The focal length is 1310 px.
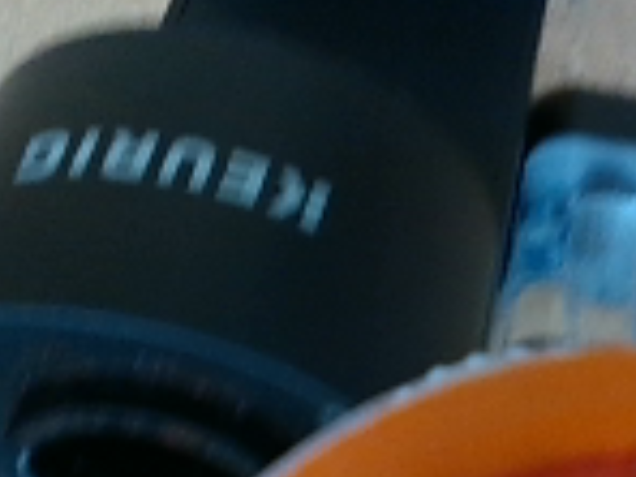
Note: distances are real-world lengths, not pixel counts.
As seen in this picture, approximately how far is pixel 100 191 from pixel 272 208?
3.0cm

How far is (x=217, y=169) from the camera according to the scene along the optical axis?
24.3 cm

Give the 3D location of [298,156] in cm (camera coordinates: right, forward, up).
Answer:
(-0.4, 25.0, 1.5)

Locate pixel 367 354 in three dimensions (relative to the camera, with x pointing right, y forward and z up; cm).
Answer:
(0.9, 23.4, -2.1)

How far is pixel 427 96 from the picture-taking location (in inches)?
16.28

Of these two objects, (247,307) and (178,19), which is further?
(178,19)

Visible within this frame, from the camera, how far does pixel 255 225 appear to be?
237 millimetres

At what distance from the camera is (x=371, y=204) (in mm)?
252

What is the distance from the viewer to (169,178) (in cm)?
24.1

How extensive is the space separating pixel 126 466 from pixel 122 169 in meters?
0.077

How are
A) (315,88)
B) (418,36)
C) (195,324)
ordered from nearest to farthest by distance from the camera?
(195,324), (315,88), (418,36)

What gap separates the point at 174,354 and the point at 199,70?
0.064 m

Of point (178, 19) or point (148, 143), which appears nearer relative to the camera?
point (148, 143)

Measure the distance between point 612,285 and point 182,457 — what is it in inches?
9.06

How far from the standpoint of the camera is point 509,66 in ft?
1.390

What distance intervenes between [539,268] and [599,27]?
93 mm

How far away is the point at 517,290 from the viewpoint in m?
0.478

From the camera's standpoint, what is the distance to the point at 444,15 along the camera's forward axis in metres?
0.438

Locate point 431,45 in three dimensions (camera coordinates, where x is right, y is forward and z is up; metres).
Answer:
(0.037, 0.428, 0.062)

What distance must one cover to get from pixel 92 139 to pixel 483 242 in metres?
0.085

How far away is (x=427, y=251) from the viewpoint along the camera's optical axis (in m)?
0.258

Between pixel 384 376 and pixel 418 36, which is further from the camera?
pixel 418 36

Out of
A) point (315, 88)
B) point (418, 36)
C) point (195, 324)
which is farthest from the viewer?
point (418, 36)
